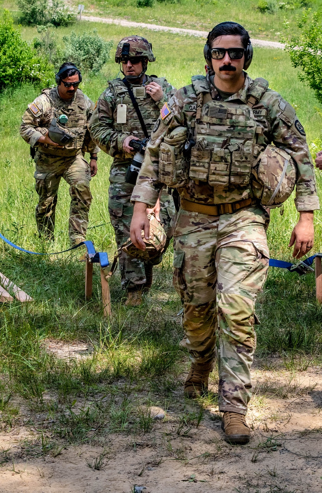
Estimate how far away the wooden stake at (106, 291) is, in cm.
927.3
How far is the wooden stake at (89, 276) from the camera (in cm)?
997.7
